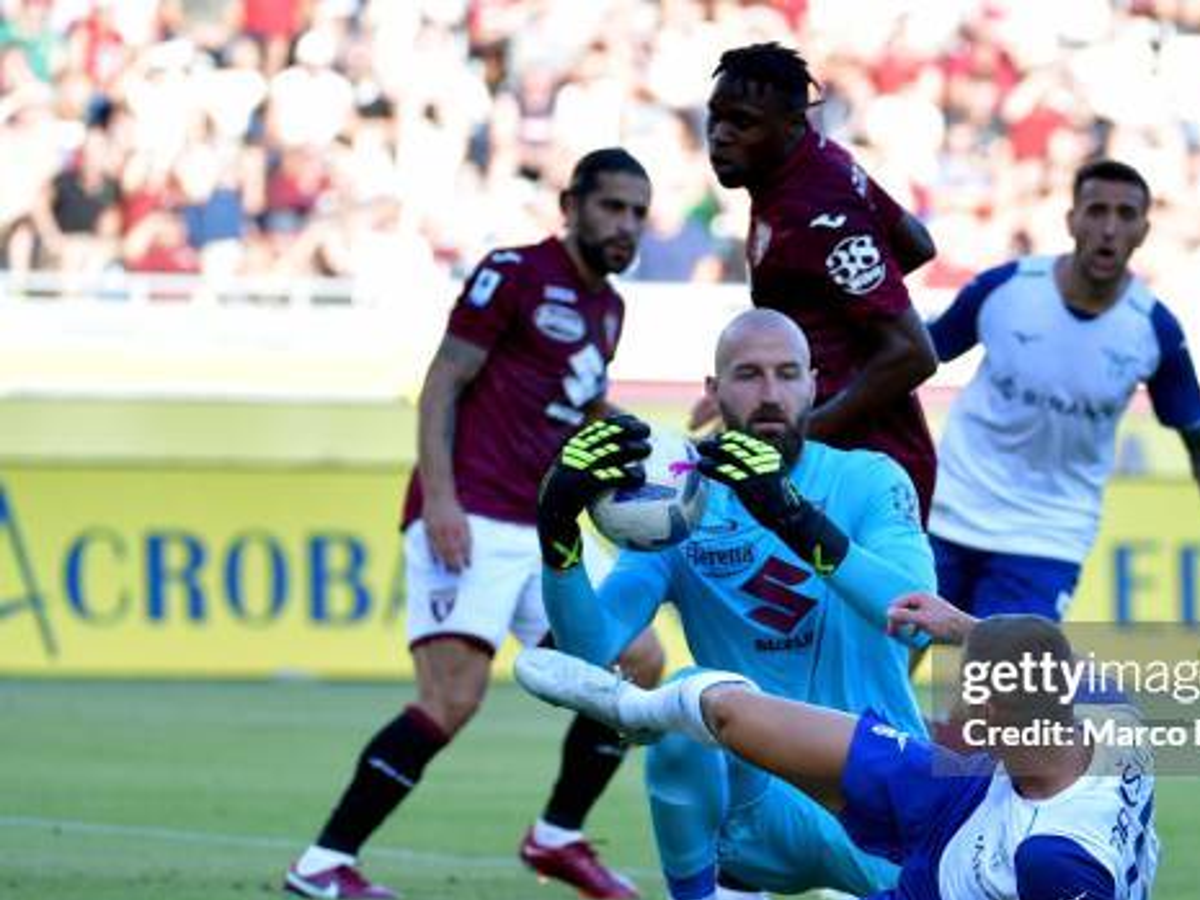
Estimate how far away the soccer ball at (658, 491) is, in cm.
1471.1
